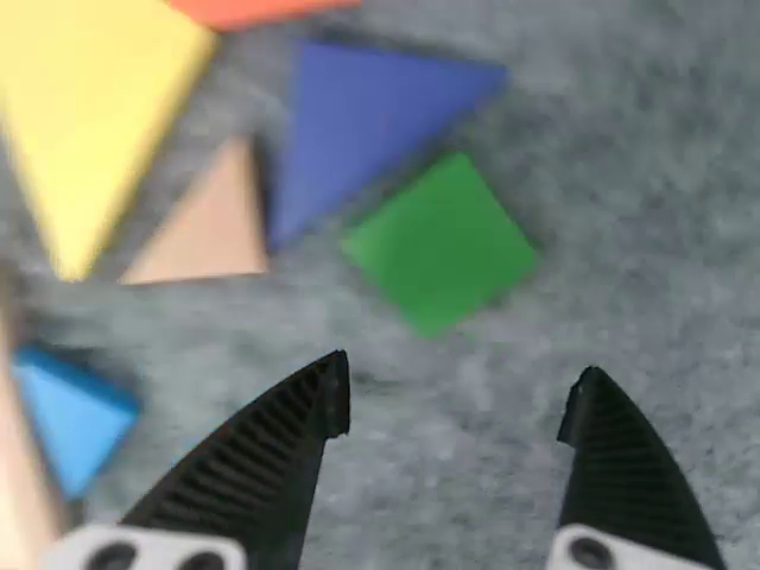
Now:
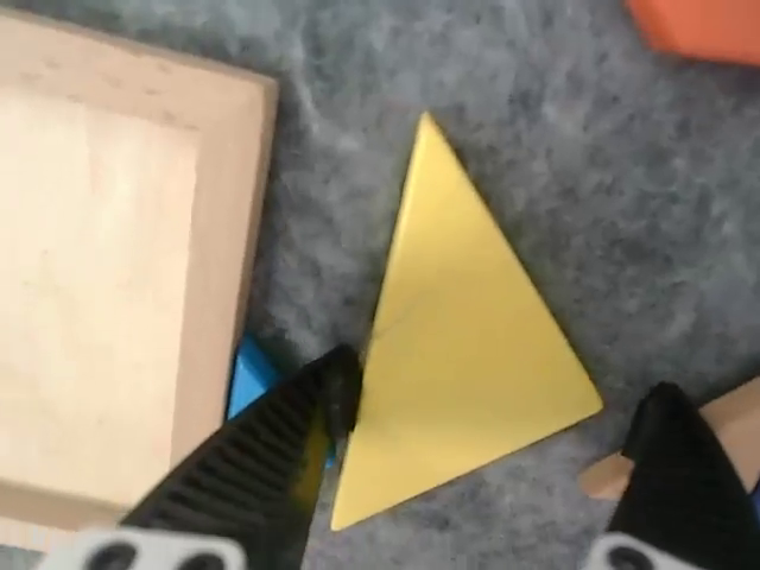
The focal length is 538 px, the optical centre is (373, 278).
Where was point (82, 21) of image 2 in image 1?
out of view
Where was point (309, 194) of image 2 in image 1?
[48, 300]
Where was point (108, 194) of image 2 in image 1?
out of view
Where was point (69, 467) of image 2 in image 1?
out of view
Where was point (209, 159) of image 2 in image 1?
out of view
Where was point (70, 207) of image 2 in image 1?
out of view
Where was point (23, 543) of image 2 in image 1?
out of view
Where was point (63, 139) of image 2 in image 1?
out of view
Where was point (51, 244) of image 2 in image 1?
out of view
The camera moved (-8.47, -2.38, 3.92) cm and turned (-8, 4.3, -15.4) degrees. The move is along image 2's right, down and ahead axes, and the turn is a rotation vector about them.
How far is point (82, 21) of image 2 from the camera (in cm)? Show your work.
In image 1: out of view, so can't triangulate
Depth ≈ 8.9 cm
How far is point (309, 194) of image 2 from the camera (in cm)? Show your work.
In image 1: (48, 300)
Lens distortion: small
With the camera's turn undone = (48, 300) rotated by (8, -4.3, 15.4) degrees = (1, 126)
Disparity in x = 1 − 309 = -308 px
Pixels from centre = 1 − 373 = -372 px
Depth = (focal length × move right − pixels from centre × move ahead) ÷ disparity = (538 × (-8.47) − (-372) × 3.92) ÷ (-308) = (-4556.86 − (-1458.24)) ÷ (-308) = -3098.62 ÷ (-308) = 10.1 cm
